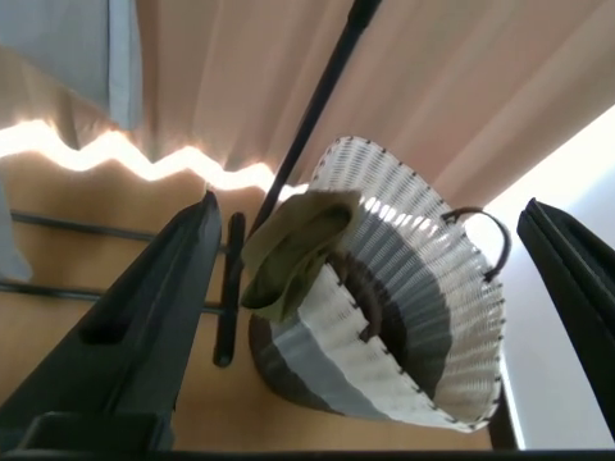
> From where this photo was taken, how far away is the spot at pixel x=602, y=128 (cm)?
88.5 cm.
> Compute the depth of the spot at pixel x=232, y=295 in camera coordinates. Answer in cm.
97.0 cm.
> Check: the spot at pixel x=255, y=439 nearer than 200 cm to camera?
Yes.
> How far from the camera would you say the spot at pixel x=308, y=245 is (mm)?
574 mm.
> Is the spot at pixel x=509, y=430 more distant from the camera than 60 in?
No.
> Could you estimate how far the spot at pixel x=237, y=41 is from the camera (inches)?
34.0 in.
